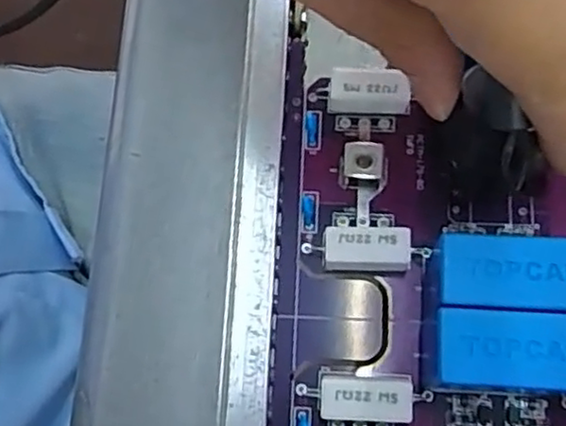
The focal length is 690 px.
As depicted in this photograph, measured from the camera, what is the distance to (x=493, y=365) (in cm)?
14.8

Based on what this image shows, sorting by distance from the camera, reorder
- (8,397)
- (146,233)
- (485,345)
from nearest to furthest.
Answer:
(485,345), (146,233), (8,397)

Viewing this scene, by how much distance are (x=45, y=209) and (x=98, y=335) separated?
0.590 feet

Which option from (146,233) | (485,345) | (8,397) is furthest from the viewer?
(8,397)

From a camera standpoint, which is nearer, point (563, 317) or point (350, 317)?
point (563, 317)

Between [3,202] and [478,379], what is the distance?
235 millimetres

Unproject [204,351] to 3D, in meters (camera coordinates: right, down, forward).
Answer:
(-0.019, 0.034, 0.167)

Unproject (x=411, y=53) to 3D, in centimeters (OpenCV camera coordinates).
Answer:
(2.9, -3.5, 15.3)

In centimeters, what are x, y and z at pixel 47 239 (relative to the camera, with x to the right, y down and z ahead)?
(-11.2, 1.2, 32.6)

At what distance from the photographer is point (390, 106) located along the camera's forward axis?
19.1 cm

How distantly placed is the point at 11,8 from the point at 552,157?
0.597m

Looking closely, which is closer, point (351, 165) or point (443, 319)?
point (443, 319)

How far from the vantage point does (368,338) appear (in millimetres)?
178

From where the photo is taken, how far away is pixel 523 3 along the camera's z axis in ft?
0.360

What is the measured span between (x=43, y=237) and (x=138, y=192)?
0.161 metres

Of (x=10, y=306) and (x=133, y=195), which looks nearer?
(x=133, y=195)

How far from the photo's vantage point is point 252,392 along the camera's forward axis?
6.68 inches

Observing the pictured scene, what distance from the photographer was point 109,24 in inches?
24.54

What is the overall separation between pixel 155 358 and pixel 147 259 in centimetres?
2.5

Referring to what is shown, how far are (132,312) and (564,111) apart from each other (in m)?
0.109

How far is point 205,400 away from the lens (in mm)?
164

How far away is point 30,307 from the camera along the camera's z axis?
0.302 metres

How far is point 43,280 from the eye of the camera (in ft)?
1.040
